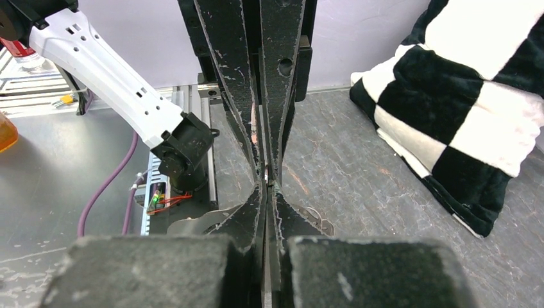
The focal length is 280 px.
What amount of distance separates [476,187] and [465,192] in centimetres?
2.0

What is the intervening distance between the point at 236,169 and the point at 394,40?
0.548 m

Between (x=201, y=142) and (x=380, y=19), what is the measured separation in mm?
553

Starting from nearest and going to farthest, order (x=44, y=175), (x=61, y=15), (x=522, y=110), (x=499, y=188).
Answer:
(x=61, y=15), (x=522, y=110), (x=499, y=188), (x=44, y=175)

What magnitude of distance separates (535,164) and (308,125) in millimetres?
481

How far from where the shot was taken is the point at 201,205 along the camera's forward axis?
1.604ft

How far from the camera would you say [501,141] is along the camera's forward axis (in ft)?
1.496

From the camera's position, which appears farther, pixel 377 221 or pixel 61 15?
pixel 377 221

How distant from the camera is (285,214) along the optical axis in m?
0.097

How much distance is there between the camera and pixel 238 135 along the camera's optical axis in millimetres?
194

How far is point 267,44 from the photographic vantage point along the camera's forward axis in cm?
13.6

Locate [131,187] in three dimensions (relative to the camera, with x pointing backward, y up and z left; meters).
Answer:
(-0.511, -0.060, 0.257)

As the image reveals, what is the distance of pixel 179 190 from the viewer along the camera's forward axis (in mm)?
491

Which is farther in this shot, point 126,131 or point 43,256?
point 126,131

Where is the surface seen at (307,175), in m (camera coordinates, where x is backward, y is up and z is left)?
(-0.547, -0.040, -0.073)

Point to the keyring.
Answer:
(192, 224)

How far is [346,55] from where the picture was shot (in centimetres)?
74.2

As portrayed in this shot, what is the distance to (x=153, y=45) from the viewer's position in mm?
637
